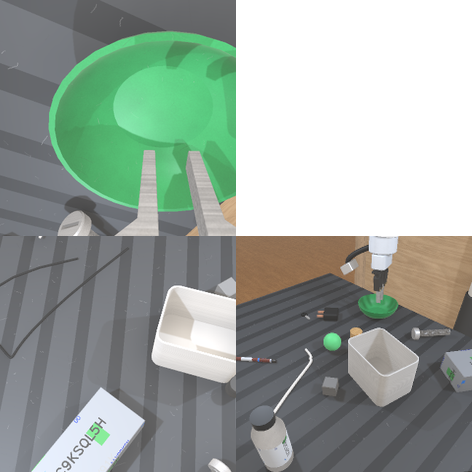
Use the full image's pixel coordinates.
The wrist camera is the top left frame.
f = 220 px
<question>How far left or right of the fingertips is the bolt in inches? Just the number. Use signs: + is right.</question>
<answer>-2.9</answer>
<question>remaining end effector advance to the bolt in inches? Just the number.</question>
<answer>1.1</answer>
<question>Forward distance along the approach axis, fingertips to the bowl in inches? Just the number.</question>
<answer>1.5</answer>
